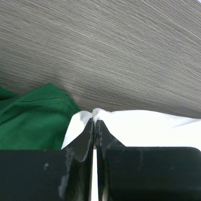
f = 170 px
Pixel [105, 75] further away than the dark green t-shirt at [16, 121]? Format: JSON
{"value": true}
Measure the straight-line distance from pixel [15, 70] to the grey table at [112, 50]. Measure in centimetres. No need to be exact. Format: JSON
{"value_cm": 12}
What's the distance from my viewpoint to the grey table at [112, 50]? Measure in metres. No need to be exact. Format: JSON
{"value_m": 0.22}
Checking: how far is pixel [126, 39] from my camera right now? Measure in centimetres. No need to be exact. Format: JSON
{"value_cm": 22}
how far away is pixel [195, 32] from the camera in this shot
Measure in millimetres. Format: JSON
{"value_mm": 248}
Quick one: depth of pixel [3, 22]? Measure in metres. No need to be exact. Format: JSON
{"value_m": 0.17}
